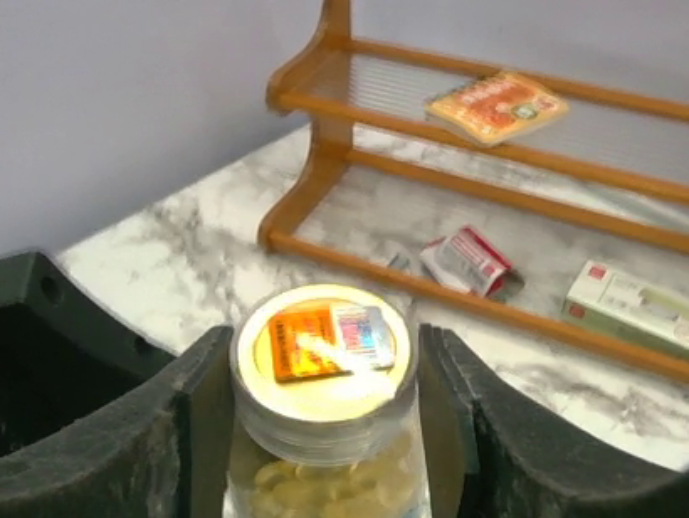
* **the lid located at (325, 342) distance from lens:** 6 inches
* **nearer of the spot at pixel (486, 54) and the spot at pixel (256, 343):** the spot at pixel (256, 343)
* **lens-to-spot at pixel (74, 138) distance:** 27 inches
